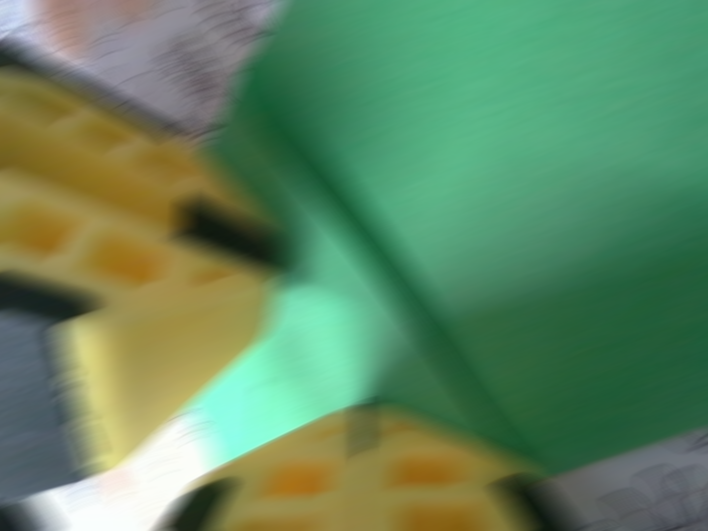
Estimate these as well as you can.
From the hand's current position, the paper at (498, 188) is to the right.
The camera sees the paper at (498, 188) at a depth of 6.7 cm.
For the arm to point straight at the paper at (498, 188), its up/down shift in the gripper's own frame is 5.4 cm up.
